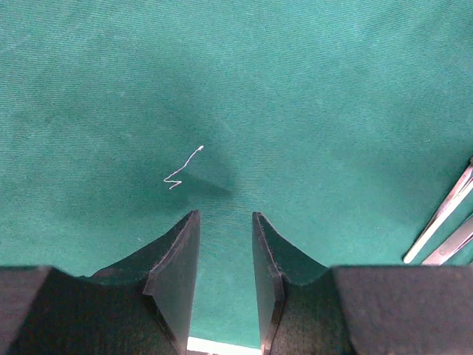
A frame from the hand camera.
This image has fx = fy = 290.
Comparing distances from the fingertips to the tweezers at (446, 206) and to the dark green cloth at (327, 109), the shorter one belongs to the dark green cloth.
